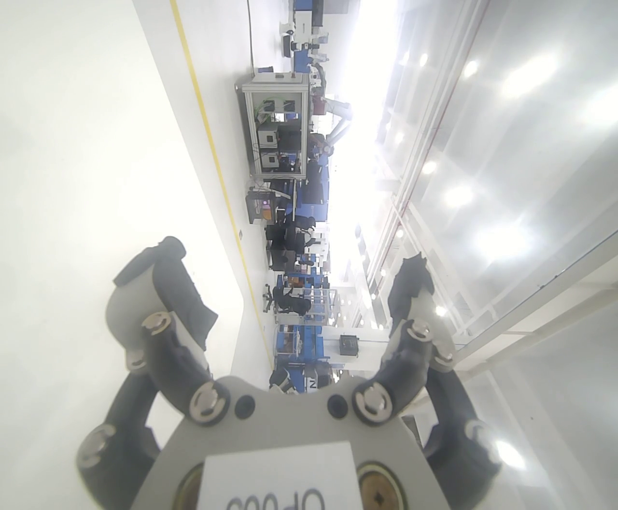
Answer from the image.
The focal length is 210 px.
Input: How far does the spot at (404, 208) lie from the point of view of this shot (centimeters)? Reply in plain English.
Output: From the viewpoint of this photo, the spot at (404, 208) is 610.2 cm away.
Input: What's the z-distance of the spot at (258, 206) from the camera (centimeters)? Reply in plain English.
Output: From the lens, the spot at (258, 206) is about 331.4 cm away.
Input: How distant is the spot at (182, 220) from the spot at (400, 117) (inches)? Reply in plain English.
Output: The spot at (400, 117) and the spot at (182, 220) are 299.2 in apart.
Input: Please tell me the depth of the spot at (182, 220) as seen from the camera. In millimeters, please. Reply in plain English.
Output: The distance from the camera to the spot at (182, 220) is 482 mm.
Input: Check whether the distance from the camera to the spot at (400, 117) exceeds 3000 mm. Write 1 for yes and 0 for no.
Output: 1
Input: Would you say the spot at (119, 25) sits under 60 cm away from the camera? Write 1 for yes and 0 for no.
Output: 1
